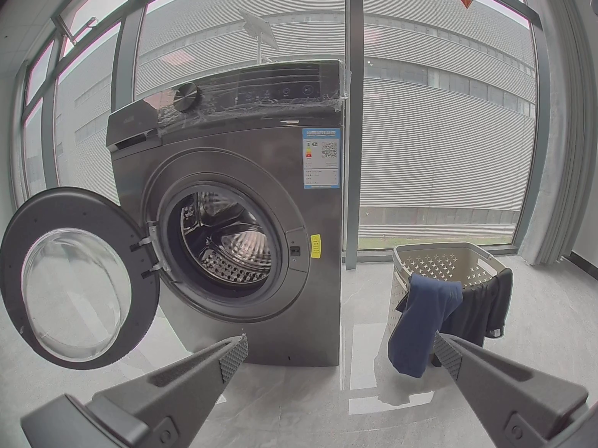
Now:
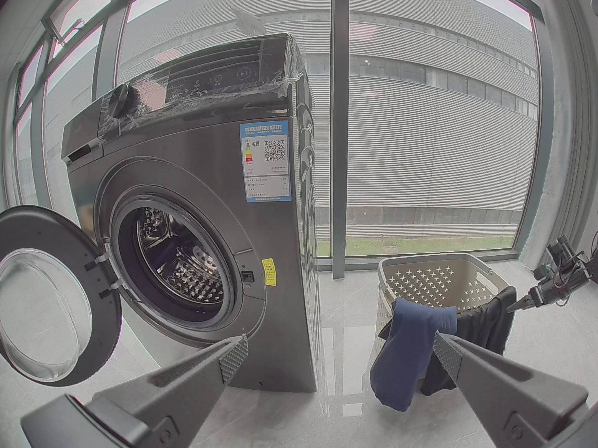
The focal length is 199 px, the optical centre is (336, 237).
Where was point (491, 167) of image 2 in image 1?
[491, 167]
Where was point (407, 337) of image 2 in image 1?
[421, 307]
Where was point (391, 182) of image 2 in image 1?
[399, 181]
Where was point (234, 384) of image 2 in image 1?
[262, 362]
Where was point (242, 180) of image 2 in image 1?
[302, 171]
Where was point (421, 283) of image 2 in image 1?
[429, 268]
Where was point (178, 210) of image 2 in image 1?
[238, 194]
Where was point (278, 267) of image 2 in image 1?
[323, 242]
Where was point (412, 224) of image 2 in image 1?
[418, 219]
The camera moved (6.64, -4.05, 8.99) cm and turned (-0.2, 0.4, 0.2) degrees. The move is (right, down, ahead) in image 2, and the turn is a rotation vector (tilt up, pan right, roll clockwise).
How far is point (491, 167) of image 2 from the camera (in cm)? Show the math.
Same point in image 1: (491, 167)
Lens distortion: too large to triangulate
Depth by eye ≈ 105.6 cm
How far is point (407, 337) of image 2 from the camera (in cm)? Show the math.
Same point in image 1: (421, 307)
Lens distortion: too large to triangulate
Depth by eye ≈ 38.8 cm
